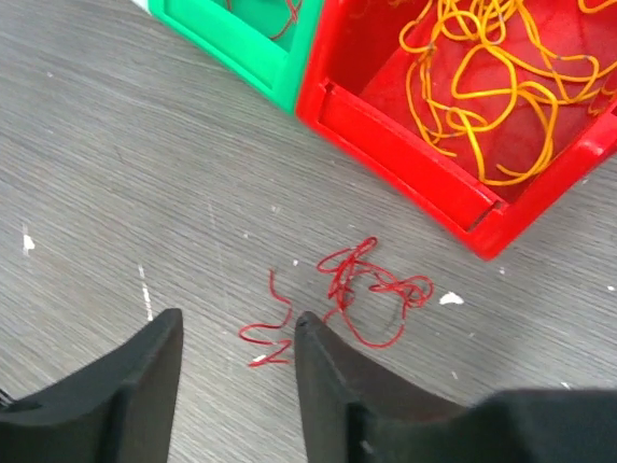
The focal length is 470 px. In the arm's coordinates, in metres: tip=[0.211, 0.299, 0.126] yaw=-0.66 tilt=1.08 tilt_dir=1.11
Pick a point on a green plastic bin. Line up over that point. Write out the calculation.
Green plastic bin: at (229, 32)
Going straight down, the gripper lands at: (312, 329)
Gap right in the picture ≈ -0.029 m
Gap up in the picture ≈ 0.156 m
Picture right, in the arm's axes = (cos(yaw), sin(yaw)) = (cos(-0.66), sin(-0.66)) = (0.790, -0.613)
Picture up, in the arm's axes = (-sin(yaw), cos(yaw)) = (0.613, 0.790)
Move = gap right × picture right + gap up × picture up = -0.029 × (0.790, -0.613) + 0.156 × (0.613, 0.790) = (0.073, 0.141) m
New position = tip + move = (0.211, 0.299) + (0.073, 0.141) = (0.284, 0.440) m
Length of the move = √(0.073² + 0.141²) = 0.159 m
Lined up to begin with (within 0.02 m)? 0.159 ≥ 0.02, so no
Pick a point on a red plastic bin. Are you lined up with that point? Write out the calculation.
Red plastic bin: at (353, 107)
Going straight down, the gripper lands at: (312, 329)
Gap right in the picture ≈ 0.033 m
Gap up in the picture ≈ 0.101 m
Picture right, in the arm's axes = (cos(yaw), sin(yaw)) = (cos(-0.66), sin(-0.66)) = (0.790, -0.613)
Picture up, in the arm's axes = (-sin(yaw), cos(yaw)) = (0.613, 0.790)
Move = gap right × picture right + gap up × picture up = 0.033 × (0.790, -0.613) + 0.101 × (0.613, 0.790) = (0.088, 0.060) m
New position = tip + move = (0.211, 0.299) + (0.088, 0.060) = (0.299, 0.359) m
Length of the move = √(0.088² + 0.060²) = 0.107 m
Lined up (within 0.02 m)? 0.107 ≥ 0.02, so no
